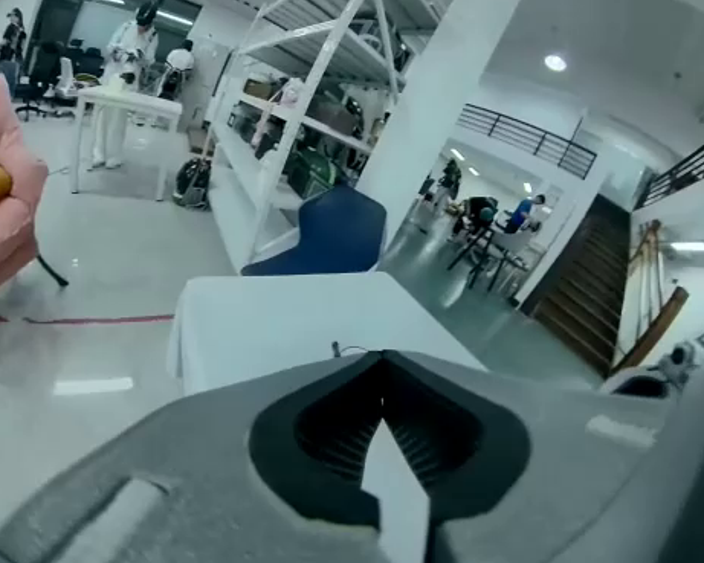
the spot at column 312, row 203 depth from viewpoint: 42.5 in
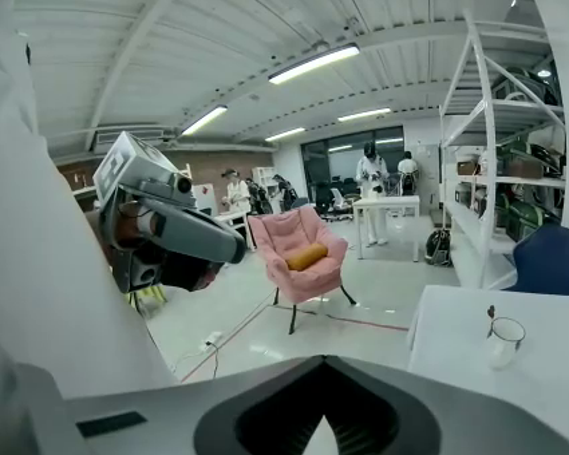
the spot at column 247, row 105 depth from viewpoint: 165.1 in
